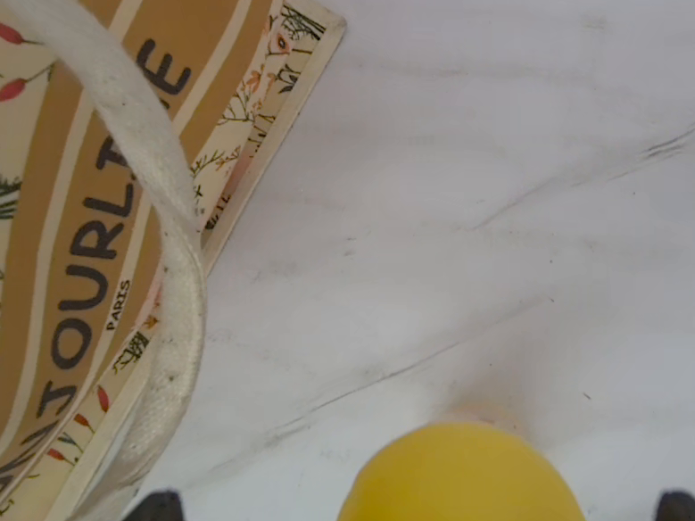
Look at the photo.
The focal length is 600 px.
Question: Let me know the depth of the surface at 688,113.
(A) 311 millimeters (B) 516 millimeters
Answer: (A) 311 millimeters

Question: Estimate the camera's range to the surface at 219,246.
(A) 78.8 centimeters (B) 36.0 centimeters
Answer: (B) 36.0 centimeters

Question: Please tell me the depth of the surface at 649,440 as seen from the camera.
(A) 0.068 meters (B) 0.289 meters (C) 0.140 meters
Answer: (B) 0.289 meters

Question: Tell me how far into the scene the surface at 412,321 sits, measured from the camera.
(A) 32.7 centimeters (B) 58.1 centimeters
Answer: (A) 32.7 centimeters

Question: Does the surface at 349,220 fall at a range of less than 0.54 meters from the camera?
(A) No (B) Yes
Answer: (B) Yes

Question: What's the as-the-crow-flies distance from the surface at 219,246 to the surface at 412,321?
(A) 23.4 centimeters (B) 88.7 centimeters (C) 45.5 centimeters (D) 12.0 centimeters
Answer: (D) 12.0 centimeters

